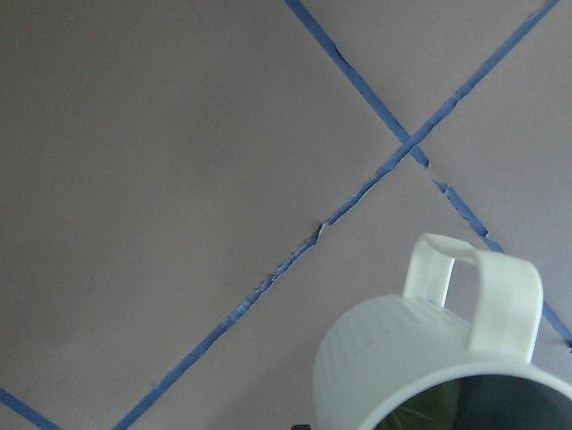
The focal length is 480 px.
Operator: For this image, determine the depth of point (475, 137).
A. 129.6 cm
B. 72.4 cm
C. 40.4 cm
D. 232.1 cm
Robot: C.
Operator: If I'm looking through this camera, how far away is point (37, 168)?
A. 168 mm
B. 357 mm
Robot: B.
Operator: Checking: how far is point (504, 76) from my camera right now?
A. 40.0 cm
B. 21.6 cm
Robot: A.
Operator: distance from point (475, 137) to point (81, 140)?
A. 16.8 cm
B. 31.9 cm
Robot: B.
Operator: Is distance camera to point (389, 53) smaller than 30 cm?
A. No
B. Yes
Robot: A.
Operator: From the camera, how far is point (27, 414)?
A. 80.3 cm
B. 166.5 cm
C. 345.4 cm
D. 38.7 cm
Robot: D.
